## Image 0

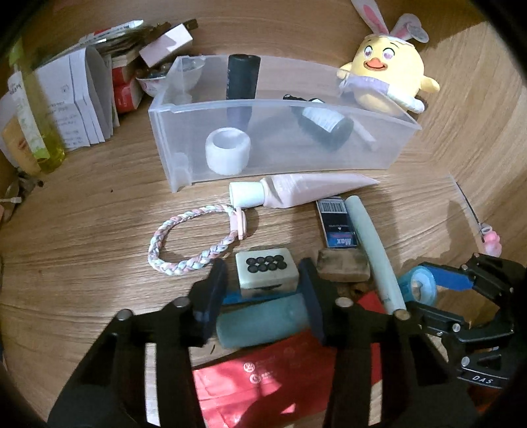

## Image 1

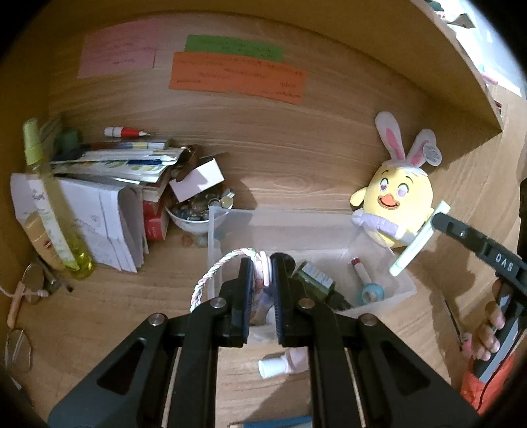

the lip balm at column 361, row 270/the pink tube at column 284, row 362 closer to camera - the pink tube
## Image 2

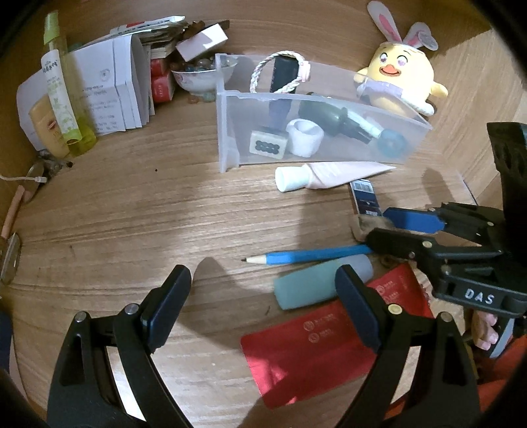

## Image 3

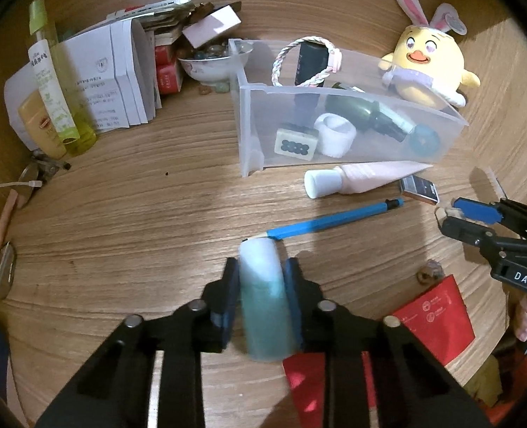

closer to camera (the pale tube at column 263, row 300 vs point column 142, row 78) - the pale tube at column 263, row 300
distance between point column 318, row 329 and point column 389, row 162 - 0.18 metres
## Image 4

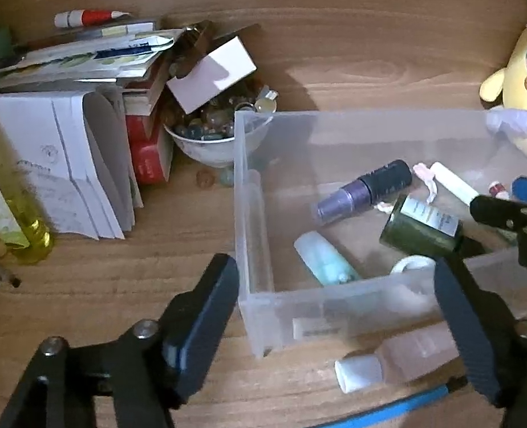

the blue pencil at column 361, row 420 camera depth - 0.17 metres
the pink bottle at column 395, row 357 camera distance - 0.19 metres
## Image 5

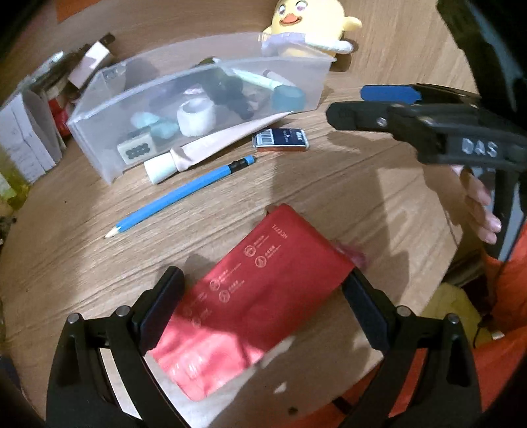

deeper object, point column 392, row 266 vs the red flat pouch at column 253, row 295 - point column 392, row 266
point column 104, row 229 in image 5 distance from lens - 0.13 metres
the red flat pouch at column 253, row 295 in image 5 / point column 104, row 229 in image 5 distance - 0.13 metres
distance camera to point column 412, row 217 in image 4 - 0.23 metres
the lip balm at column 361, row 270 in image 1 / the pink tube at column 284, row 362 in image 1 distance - 0.20 metres
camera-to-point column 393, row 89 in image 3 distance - 0.26 metres
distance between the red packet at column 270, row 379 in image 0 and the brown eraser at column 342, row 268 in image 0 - 0.08 metres
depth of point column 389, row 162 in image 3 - 0.18 metres
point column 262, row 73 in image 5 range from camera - 0.15 metres
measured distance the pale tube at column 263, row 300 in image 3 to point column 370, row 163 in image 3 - 0.15 metres
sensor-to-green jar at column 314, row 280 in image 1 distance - 0.23 metres
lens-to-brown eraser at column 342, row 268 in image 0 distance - 0.12 metres
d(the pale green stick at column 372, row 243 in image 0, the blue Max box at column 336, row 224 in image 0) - 0.03 metres
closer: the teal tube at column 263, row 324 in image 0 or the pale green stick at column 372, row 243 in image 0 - the teal tube
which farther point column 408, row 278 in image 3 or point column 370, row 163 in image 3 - point column 370, row 163 in image 3
